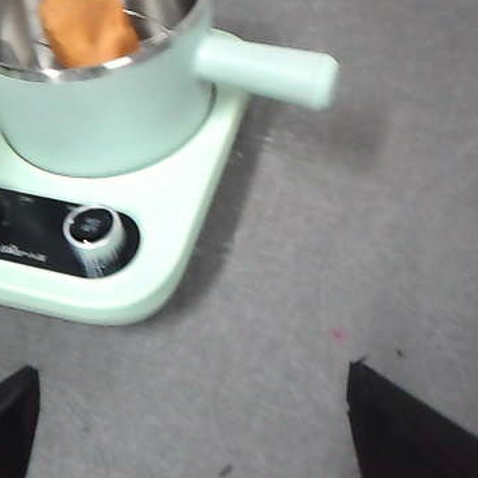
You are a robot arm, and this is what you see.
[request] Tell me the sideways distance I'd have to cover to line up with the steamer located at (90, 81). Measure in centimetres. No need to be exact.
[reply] Left: 5 cm.
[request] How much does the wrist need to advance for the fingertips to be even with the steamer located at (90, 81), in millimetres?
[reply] 236 mm.
